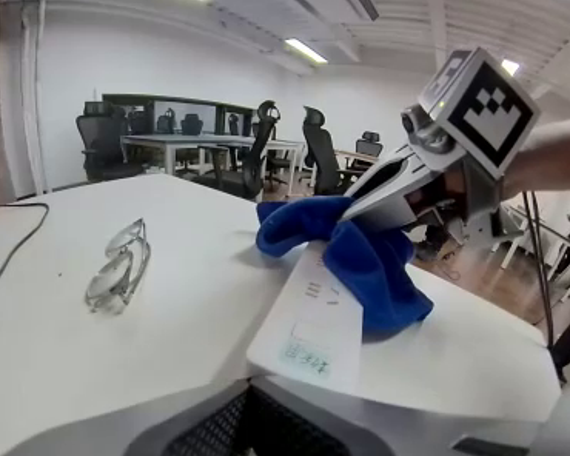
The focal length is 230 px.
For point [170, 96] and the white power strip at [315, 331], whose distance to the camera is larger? point [170, 96]
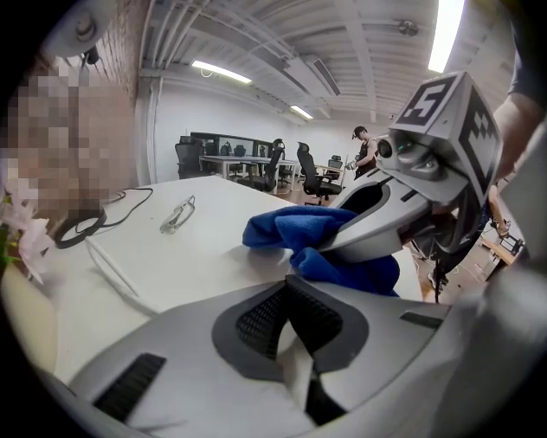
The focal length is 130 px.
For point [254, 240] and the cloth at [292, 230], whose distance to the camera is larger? point [254, 240]
